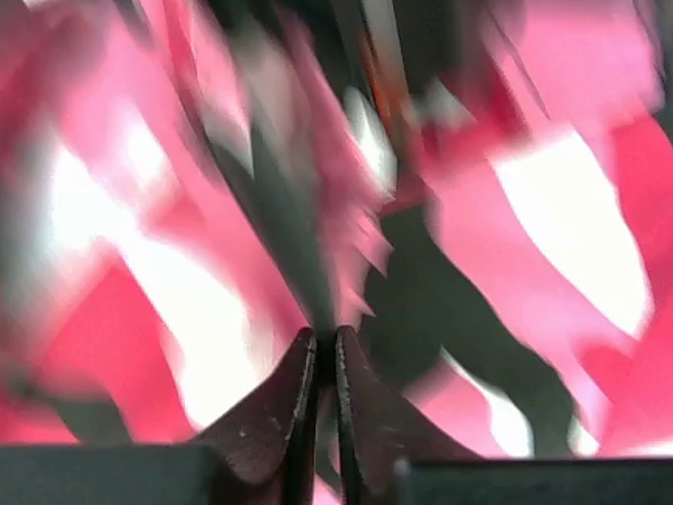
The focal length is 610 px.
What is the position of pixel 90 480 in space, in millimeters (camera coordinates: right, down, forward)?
(-13, 12, 33)

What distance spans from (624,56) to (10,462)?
0.789 ft

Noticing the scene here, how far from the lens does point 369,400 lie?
0.10 metres

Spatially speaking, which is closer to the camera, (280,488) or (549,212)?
(280,488)

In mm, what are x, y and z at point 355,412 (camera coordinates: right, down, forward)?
(3, 24, 91)

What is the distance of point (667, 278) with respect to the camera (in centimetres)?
23.0

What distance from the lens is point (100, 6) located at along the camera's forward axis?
0.22 meters

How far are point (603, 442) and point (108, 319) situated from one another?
188 millimetres

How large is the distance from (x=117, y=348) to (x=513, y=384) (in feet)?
0.48

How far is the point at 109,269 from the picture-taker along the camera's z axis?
8.74 inches

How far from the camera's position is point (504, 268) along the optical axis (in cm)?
22.9

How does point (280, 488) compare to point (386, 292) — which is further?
point (386, 292)

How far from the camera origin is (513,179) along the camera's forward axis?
231mm

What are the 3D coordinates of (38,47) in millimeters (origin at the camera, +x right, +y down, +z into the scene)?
(-109, -75, 220)

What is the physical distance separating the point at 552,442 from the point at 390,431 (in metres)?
0.16

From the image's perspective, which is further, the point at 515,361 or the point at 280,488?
the point at 515,361

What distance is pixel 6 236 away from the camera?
0.724ft

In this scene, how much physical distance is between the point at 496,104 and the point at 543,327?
0.08m

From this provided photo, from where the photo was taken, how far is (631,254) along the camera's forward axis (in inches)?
9.08

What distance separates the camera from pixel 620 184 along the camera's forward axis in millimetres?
231

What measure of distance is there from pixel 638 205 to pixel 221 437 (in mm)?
202
